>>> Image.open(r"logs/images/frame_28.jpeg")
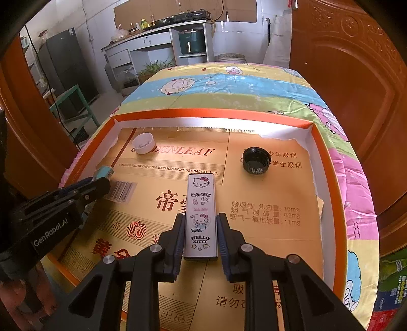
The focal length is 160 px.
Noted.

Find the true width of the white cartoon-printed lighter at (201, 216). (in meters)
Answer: Maybe 0.024 metres.
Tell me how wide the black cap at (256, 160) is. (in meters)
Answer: I'd say 0.030 metres.
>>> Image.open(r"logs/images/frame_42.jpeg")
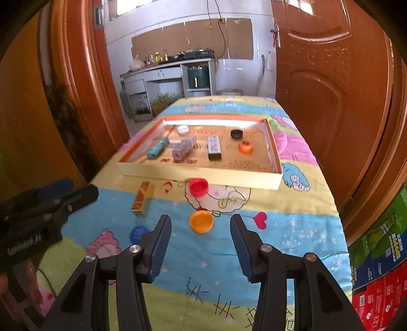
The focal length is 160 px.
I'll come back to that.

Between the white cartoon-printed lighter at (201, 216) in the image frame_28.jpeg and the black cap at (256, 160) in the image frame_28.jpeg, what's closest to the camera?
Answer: The nearer one is the white cartoon-printed lighter.
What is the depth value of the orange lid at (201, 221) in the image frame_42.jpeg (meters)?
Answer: Close to 0.199 metres.
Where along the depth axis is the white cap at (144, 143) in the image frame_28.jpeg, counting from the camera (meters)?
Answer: I'd say 0.191 metres.
